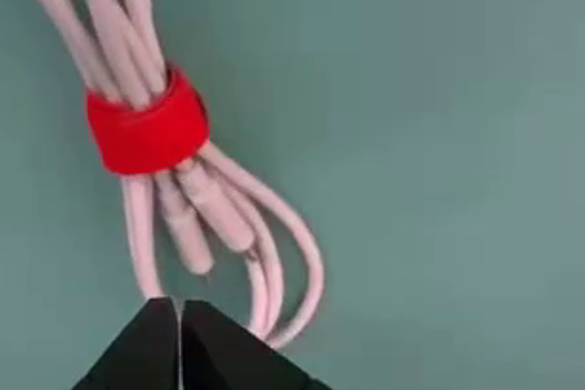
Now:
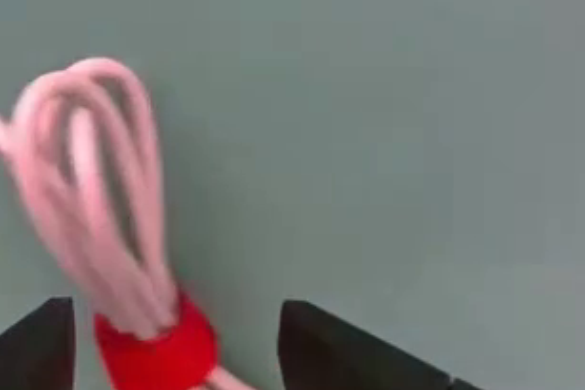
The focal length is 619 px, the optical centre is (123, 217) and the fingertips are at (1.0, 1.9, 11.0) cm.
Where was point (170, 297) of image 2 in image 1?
[160, 65]
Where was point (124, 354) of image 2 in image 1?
[116, 125]
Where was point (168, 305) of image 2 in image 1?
[159, 71]
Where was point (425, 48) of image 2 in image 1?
out of view
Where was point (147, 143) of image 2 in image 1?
out of view
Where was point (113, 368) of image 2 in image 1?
[104, 143]
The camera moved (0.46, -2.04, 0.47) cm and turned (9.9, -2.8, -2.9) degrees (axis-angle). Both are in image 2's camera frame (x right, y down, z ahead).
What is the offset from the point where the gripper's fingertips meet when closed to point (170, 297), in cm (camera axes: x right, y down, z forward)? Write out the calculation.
In image 1: (160, 65)
Lens distortion: small
Without the rotation = (160, 65) rotated by (-9.9, 2.8, 2.9) degrees = (194, 177)
Parallax in y = 177 - 297 = -120 px
Pixels from centre = 177 - 217 = -40 px
Depth = (focal length * move down - pixels from centre * move ahead) / parallax = (619 * (-2.04) - (-40) * 0.47) / (-120) = (-1262.76 - (-18.8)) / (-120) = -1243.96 / (-120) = 10.4 cm
Right of the camera = (x - centre x) * depth / focal length = (170 - 123) * 10.4 / 619 = 0.8 cm
Down from the camera = (y - centre y) * depth / focal length = (297 - 217) * 10.4 / 619 = 1.3 cm
Offset = (right, down, depth) - fingertips = (0.8, 1.3, 10.4) - (1.0, 1.9, 11.0) = (-0.2, -0.6, -0.6) cm
Would the fingertips close on that exact spot? yes
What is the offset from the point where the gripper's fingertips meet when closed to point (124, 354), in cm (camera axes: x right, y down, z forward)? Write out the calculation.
In image 1: (116, 125)
Lens distortion: small
Without the rotation = (116, 125) rotated by (-9.9, 2.8, 2.9) degrees = (148, 233)
Parallax in y = 233 - 354 = -121 px
Pixels from centre = 233 - 217 = 16 px
Depth = (focal length * move down - pixels from centre * move ahead) / parallax = (619 * (-2.04) - 16 * 0.47) / (-121) = (-1262.76 - 7.52) / (-121) = -1270.28 / (-121) = 10.5 cm
Right of the camera = (x - centre x) * depth / focal length = (124 - 123) * 10.5 / 619 = 0.0 cm
Down from the camera = (y - centre y) * depth / focal length = (354 - 217) * 10.5 / 619 = 2.3 cm
Offset = (right, down, depth) - fingertips = (0.0, 2.3, 10.5) - (1.0, 1.9, 11.0) = (-1.0, 0.4, -0.5) cm
Would the fingertips close on that exact spot? yes
